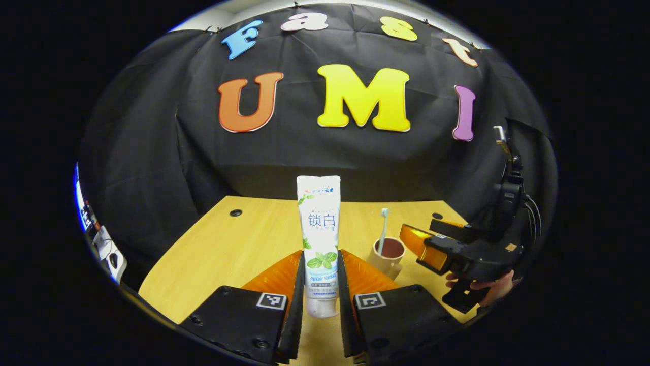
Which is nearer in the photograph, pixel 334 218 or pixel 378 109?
pixel 334 218

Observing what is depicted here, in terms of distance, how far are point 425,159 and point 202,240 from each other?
0.86 m

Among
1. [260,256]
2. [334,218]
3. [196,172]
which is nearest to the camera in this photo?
[334,218]

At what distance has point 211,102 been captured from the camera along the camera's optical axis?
48.0 centimetres

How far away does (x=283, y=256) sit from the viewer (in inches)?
14.30

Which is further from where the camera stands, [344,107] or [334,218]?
[344,107]

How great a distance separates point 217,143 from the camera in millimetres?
551

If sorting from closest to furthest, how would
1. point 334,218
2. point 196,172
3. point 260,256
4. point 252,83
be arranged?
1. point 334,218
2. point 260,256
3. point 252,83
4. point 196,172

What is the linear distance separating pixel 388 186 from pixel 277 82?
64.6 cm

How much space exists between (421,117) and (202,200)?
3.556 feet

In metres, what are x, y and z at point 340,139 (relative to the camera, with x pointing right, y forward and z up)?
(0.057, 0.553, 0.185)

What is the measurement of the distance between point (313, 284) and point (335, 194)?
84 mm

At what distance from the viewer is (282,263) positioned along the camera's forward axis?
0.11m

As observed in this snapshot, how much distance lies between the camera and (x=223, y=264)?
29.8cm

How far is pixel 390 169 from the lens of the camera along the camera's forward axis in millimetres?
582

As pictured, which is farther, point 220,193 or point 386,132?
point 220,193

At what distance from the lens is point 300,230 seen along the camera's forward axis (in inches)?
18.60

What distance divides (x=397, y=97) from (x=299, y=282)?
2.120ft

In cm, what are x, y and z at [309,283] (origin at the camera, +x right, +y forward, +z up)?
(-1.2, 10.2, -8.6)

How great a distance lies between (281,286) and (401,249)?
11.77 inches

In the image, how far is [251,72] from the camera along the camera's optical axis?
1.479ft

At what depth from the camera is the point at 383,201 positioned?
0.66 m

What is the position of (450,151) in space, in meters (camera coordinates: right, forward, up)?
(0.545, 0.523, 0.166)
